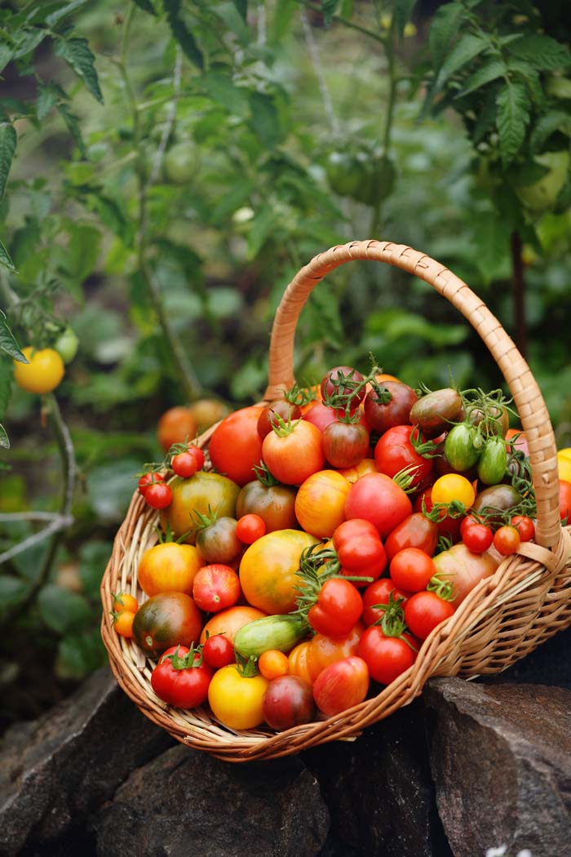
In this image, the depth of the basket handle at column 477, row 320 is roughly 93.6 centimetres.
The dark green leaf at column 512, row 119 has a depth from the camera of 114.0 centimetres.
In this photo, of the red tomato at column 237, row 445 and the cherry tomato at column 335, row 607, the one closer to the camera is the cherry tomato.
Of pixel column 440, row 45 and the tomato at column 273, row 570, the lower depth value goes to the tomato at column 273, row 570.
Measured from the camera, pixel column 367, row 172 is 139.5 centimetres away.
Seen from the camera, pixel column 445, row 28 lies further off than pixel column 286, row 585 by about 15.3 centimetres.
The 3D distance between the red tomato at column 237, row 445 and pixel column 286, row 585 comes to 17.6 centimetres.
